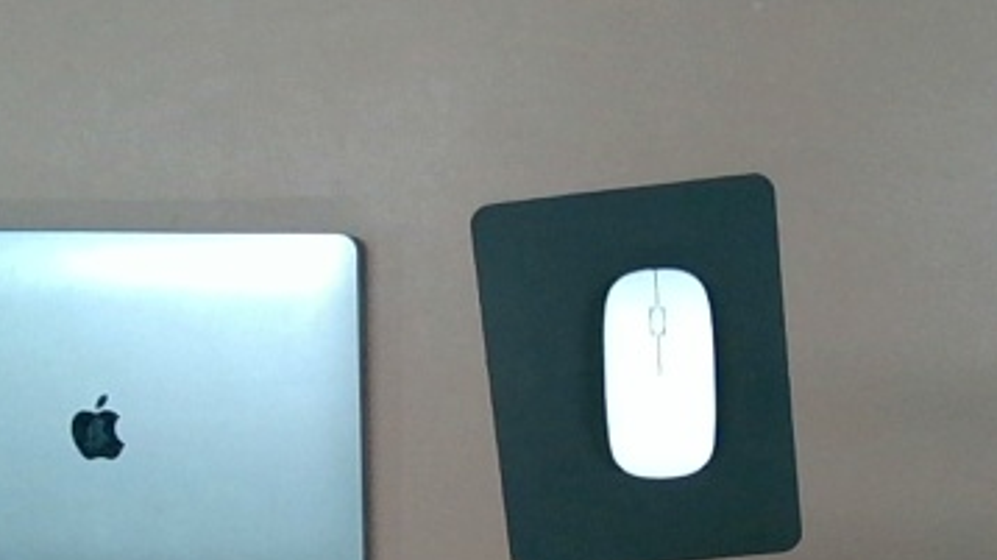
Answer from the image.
Whats the length of the white mouse located at column 661, row 310
(Unit: cm) Leave out the unit.
Answer: 11.2
Ignore everything else; how wide is the white mouse located at column 661, row 310 (cm)? Leave out the unit.
Answer: 5.8
Could you estimate how far the white mouse located at column 661, row 310 is from the camera (cm)? Leave out the unit.
Answer: 57.1
